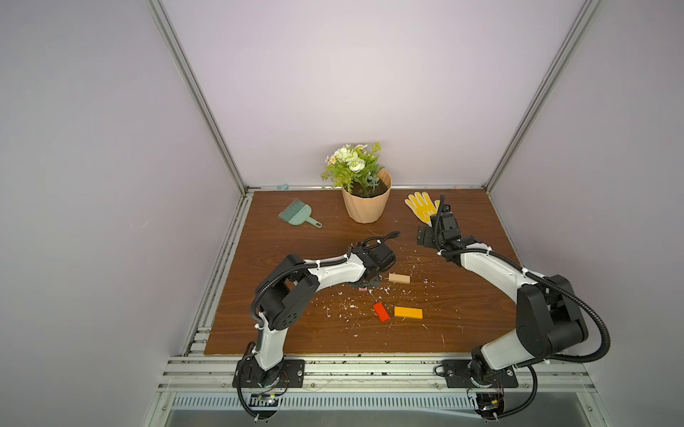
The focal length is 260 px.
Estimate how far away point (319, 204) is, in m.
1.177
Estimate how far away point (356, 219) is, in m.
1.090
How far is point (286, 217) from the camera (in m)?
1.119
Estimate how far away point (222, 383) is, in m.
0.736
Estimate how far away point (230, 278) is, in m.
0.962
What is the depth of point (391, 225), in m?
1.100
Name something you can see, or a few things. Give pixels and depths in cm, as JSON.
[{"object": "right natural wooden block", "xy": [401, 278], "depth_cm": 93.2}, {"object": "red block", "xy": [381, 311], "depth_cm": 86.1}, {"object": "artificial green white plant", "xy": [359, 172], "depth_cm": 87.6}, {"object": "aluminium front rail frame", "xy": [325, 375], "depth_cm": 76.6}, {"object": "yellow block", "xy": [406, 311], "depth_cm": 85.7}]
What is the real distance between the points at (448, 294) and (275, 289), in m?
0.649
